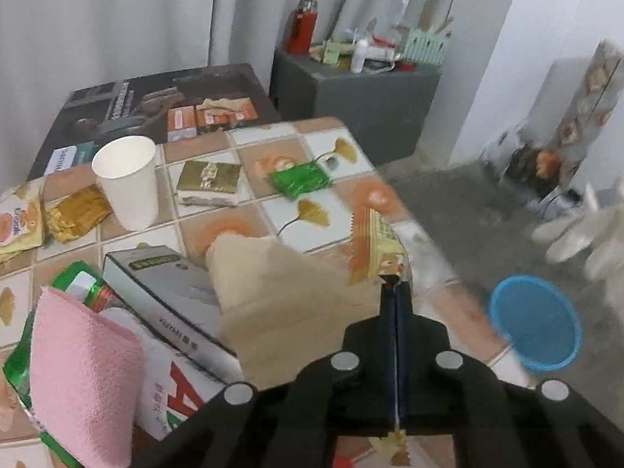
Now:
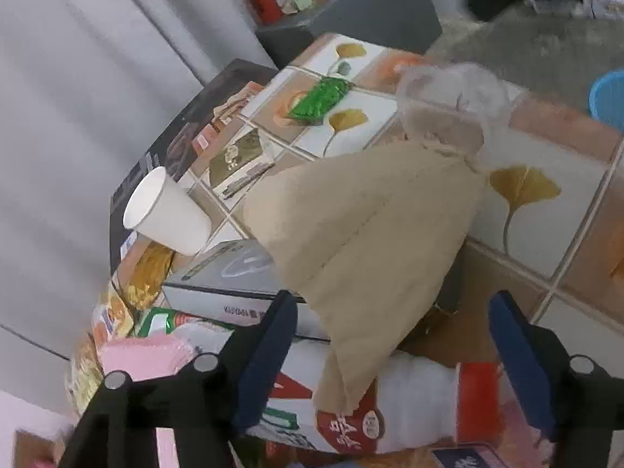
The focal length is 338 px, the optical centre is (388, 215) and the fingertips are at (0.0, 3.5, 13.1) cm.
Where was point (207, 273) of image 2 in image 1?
[153, 276]
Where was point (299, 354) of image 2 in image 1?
[201, 378]
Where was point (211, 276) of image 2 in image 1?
[157, 282]
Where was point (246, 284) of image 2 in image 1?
[189, 313]
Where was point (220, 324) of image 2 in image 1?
[149, 328]
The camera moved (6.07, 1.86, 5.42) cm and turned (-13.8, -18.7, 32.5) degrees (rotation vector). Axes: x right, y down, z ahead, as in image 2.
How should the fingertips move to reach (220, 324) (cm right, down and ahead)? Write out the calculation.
In image 1: (149, 328)
Lens distortion: significant, but it mostly cancels in the depth
Without the rotation = (149, 328) rotated by (13.8, 18.7, -32.5) degrees = (349, 299)
Disparity in x = 349 - 220 = 129 px
Pixels from centre = 349 - 388 = -39 px
Depth = (focal length * move right - pixels from centre * move ahead) / disparity = (338 * 6.07 - (-39) * 5.42) / 129 = (2051.66 - (-211.38)) / 129 = 2263.04 / 129 = 17.5 cm
Right of the camera: about -10.0 cm
Down from the camera: about 6.5 cm
Offset = (right, down, depth) - fingertips = (-10.0, 6.5, 17.5) - (0.0, 3.5, 13.1) = (-10.0, 3.0, 4.4) cm
Between the fingers? no
